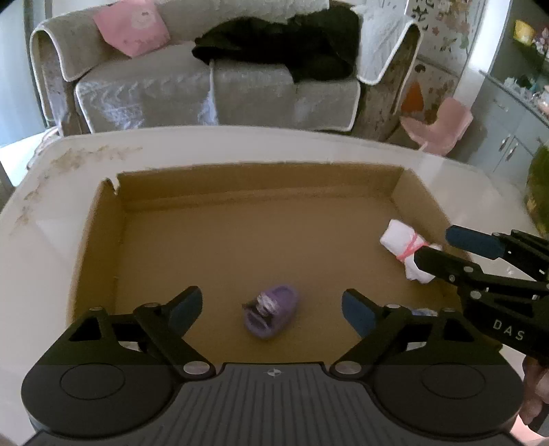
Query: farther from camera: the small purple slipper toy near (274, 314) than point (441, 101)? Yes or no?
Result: no
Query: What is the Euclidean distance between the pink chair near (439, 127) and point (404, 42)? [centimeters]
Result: About 57.2 cm.
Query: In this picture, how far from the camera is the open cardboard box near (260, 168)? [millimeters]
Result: Roughly 240 mm.
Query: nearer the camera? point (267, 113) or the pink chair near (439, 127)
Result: Looks like point (267, 113).
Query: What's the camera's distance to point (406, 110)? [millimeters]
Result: The camera is 1147 mm from point (406, 110).
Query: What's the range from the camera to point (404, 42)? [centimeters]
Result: That's 68.7 cm.
